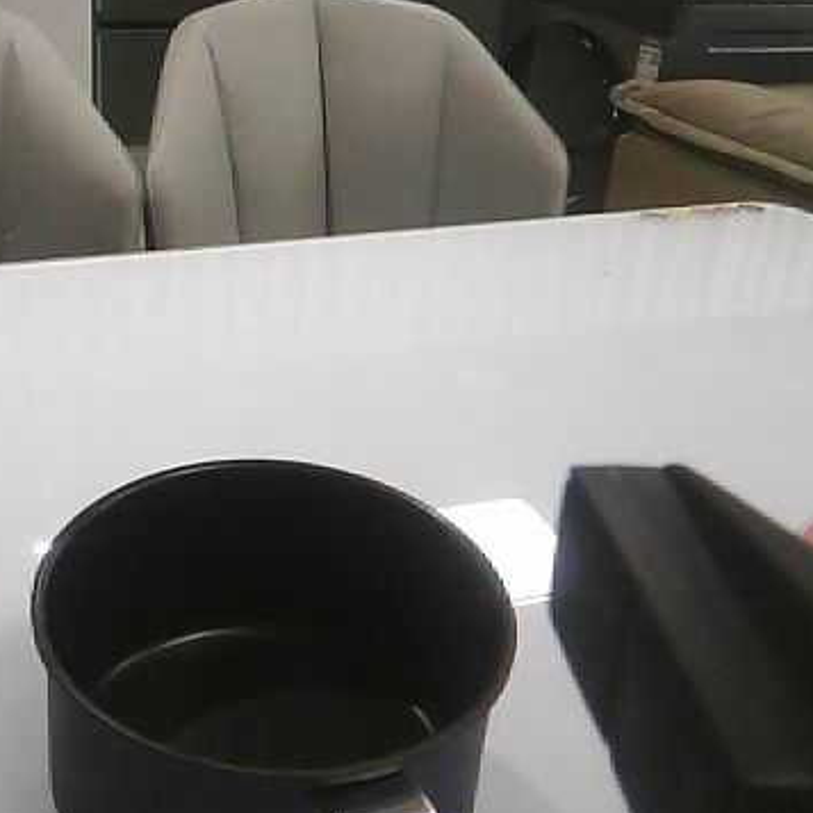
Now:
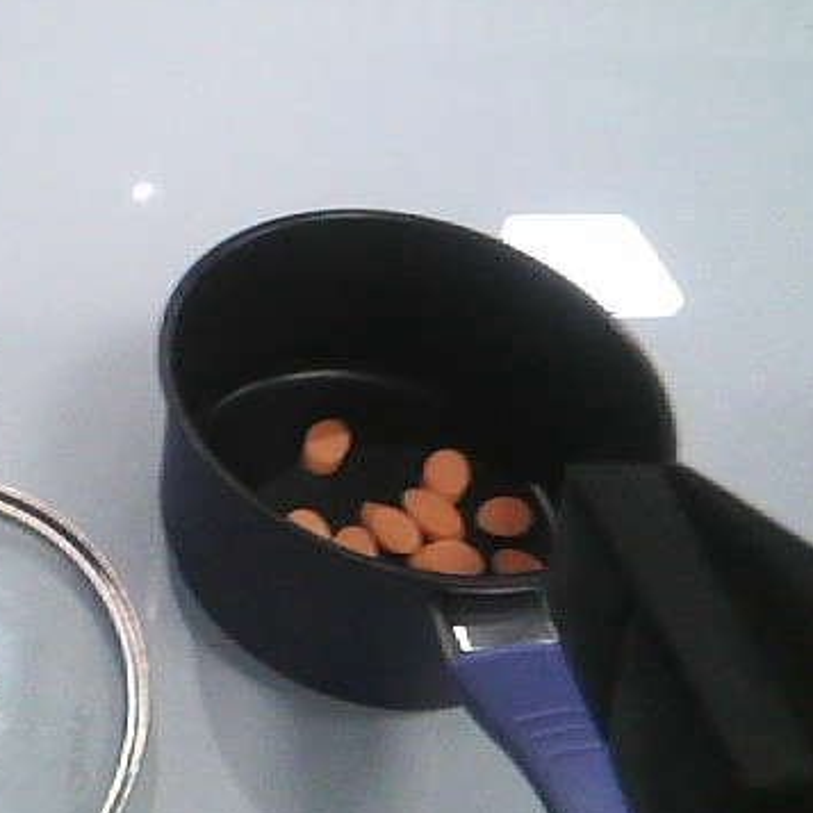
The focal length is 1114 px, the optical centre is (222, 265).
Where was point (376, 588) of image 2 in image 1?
[257, 800]
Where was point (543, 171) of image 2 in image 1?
[393, 425]
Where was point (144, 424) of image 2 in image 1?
[33, 712]
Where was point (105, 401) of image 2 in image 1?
out of view
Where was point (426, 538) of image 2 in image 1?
hidden
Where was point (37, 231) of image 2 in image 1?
out of view
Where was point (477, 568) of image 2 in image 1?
hidden
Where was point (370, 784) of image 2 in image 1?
out of view
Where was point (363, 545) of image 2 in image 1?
hidden
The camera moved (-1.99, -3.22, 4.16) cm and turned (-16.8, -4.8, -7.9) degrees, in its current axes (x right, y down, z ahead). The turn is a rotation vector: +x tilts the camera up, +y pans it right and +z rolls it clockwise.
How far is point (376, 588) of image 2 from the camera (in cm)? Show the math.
In image 1: (257, 800)
Lens distortion: small
Without the rotation = (257, 800) rotated by (16.8, 4.8, 7.9) degrees = (298, 446)
Shift in y = 446 - 588 = -142 px
Pixels from centre = 446 - 265 = 181 px
Depth = (focal length · move down - pixels from centre · move ahead) / shift = (1114 · (-3.22) - 181 · 4.16) / (-142) = (-3587.08 - 752.96) / (-142) = -4340.04 / (-142) = 30.6 cm
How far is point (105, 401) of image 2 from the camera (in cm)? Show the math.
In image 1: out of view, so can't triangulate
Estimated depth ≈ 45.6 cm
